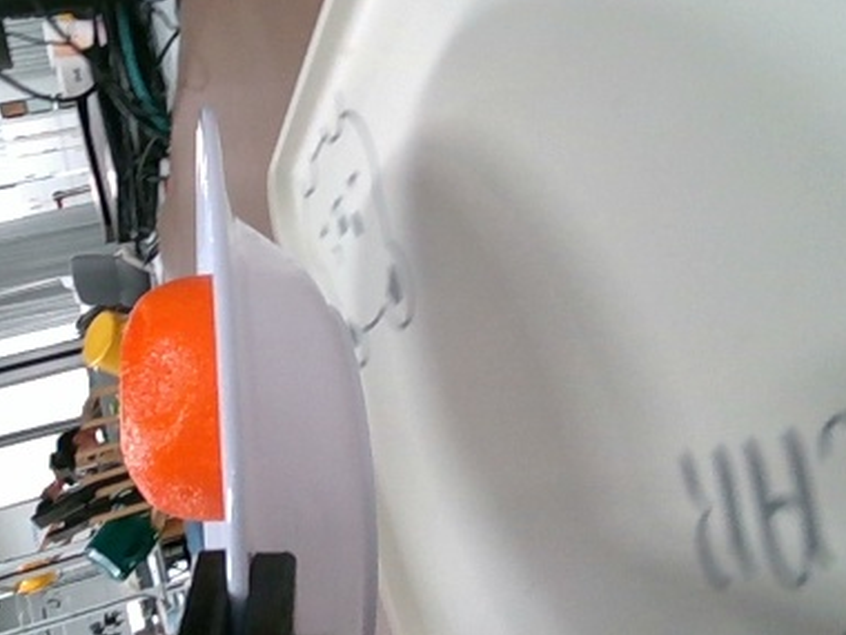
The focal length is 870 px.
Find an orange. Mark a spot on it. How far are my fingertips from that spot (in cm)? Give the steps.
Where the fingertips would meet: at (247, 596), depth ~ 16.4 cm
Orange: at (168, 346), depth ~ 20.5 cm
Forward = object depth - fingertip depth = 20.5 - 16.4 = 4.1 cm
Right of the fingertips ~ -2.1 cm
Down from the fingertips ~ -4.4 cm
Total distance = sqrt(forward**2 + right**2 + down**2) = sqrt(4.1**2 + (-2.1)**2 + (-4.4)**2) = 6.4 cm
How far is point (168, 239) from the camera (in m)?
1.012
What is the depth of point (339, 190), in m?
0.376
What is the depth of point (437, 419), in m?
0.324
